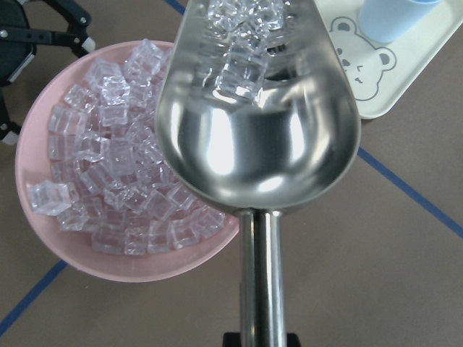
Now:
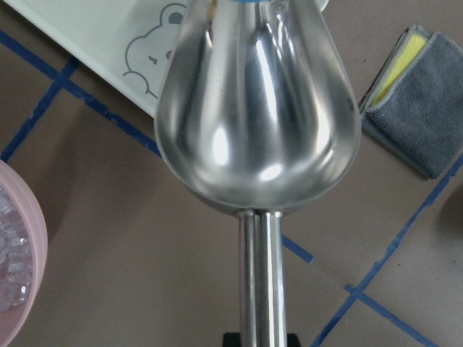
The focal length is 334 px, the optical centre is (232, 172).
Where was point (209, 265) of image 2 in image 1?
[374, 238]
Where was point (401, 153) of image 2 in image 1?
out of view
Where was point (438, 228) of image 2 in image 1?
out of view
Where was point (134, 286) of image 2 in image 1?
[300, 252]
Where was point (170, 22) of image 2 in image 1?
[338, 27]
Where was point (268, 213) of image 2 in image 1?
moved
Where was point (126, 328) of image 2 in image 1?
[290, 299]
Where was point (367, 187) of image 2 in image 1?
out of view
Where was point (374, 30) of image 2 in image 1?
out of view
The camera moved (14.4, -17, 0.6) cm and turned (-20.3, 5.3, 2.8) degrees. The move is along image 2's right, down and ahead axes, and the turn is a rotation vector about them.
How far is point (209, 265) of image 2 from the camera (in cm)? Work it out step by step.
Same point in image 1: (374, 238)
Lens distortion: small
With the camera's turn undone = (374, 238) rotated by (20.3, -5.3, -2.8) degrees = (338, 112)
Disparity in y = 112 - 265 = -153 px
Pixels from centre = 112 - 172 = -60 px
Depth = (focal length * move down - pixels from centre * move ahead) / disparity = (334 * (-17) - (-60) * 0.6) / (-153) = (-5678 - (-36)) / (-153) = -5642 / (-153) = 36.9 cm
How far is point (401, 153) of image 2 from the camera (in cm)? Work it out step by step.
Same point in image 1: out of view, so can't triangulate
Estimated depth ≈ 37.1 cm
